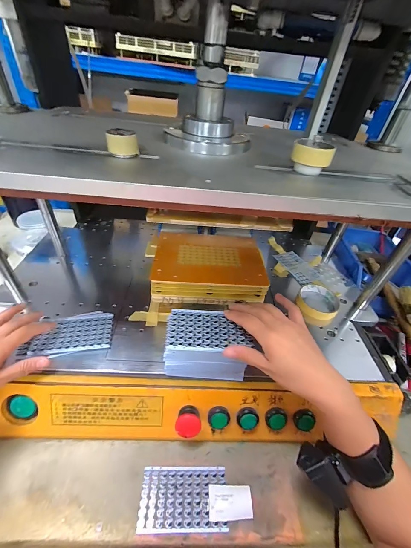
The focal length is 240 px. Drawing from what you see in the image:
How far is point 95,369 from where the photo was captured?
0.360 metres

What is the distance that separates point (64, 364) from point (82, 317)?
8.6 cm

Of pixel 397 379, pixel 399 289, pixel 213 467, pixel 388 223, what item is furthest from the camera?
pixel 399 289

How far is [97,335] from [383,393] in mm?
456

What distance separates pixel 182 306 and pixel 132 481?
0.265 m

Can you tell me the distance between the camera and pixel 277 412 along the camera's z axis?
0.358 meters

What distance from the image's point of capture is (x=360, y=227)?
0.720m

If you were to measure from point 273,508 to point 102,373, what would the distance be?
0.299 meters

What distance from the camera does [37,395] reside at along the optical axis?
13.37 inches

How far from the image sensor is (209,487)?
13.08 inches

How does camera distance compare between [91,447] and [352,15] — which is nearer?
[352,15]

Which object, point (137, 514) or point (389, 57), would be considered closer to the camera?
point (137, 514)

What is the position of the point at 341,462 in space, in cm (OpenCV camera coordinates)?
(15.2, 21.2, 27.1)

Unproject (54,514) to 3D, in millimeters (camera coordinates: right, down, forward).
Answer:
(-188, 301, 301)

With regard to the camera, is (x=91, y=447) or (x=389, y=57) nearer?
(x=91, y=447)

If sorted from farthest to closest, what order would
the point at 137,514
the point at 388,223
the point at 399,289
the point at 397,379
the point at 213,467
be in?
the point at 399,289, the point at 397,379, the point at 213,467, the point at 137,514, the point at 388,223

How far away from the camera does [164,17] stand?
1.360 ft

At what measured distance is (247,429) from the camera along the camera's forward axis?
358 mm

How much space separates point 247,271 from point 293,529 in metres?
0.356

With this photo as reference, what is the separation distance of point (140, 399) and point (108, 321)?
0.141 meters

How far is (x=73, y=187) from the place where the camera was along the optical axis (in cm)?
23.7

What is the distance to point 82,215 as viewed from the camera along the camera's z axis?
644 mm

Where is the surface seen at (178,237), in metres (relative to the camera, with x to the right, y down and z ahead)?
(-0.054, -0.074, 0.489)
